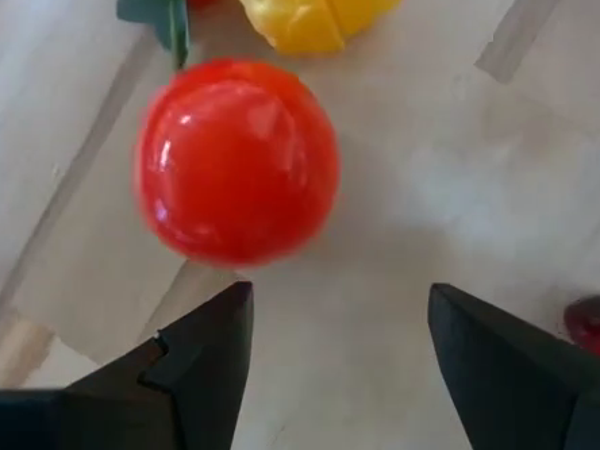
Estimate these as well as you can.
Right now, the red tomato at (238, 160) is 43 mm from the gripper tips.
